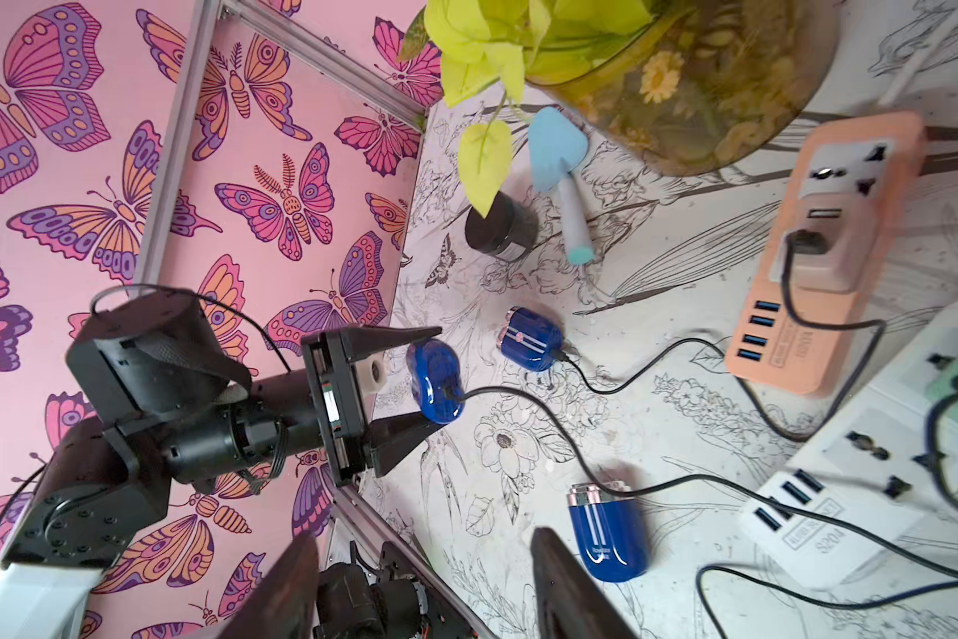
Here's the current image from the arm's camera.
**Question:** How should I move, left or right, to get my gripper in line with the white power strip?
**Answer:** right

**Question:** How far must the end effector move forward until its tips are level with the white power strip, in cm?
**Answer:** 9.5

